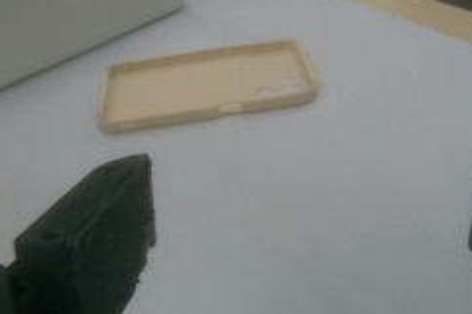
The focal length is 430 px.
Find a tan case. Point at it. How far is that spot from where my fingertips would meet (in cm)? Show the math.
Where the fingertips would meet: pixel (306, 174), depth: about 11.2 cm
Tan case: pixel (207, 85), depth: about 34.9 cm
Ahead = object depth - fingertip depth = 34.9 - 11.2 = 23.7 cm
Right of the fingertips: about -6.2 cm
Down from the fingertips: about -5.9 cm
Distance = sqrt(ahead^2 + right^2 + down^2) = sqrt(23.7^2 + (-6.2)^2 + (-5.9)^2) = 25.2 cm
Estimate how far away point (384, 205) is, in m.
0.256
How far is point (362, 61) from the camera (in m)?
0.364
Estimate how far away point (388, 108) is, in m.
0.318
